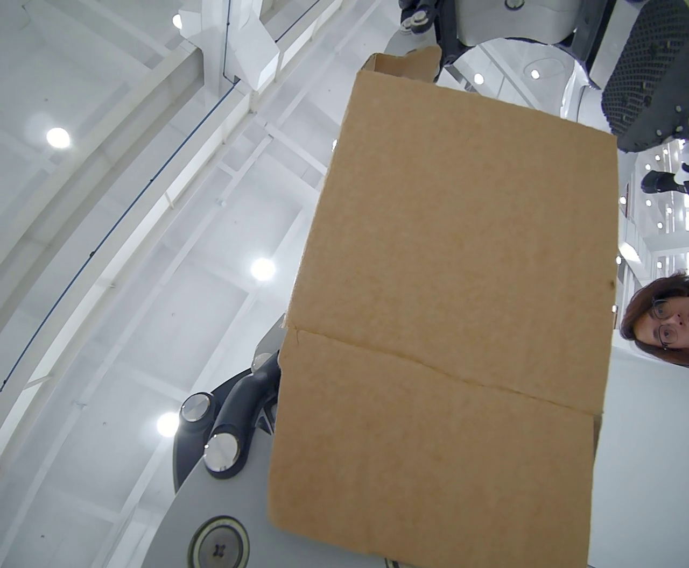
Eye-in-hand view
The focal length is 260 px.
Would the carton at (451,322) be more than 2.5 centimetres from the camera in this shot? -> Yes
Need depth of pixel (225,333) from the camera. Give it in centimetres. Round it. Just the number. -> 319
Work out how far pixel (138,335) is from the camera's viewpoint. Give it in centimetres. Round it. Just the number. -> 293
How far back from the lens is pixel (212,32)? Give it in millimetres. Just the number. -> 2382
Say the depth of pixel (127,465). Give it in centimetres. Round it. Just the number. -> 295
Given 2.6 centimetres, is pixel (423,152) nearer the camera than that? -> No
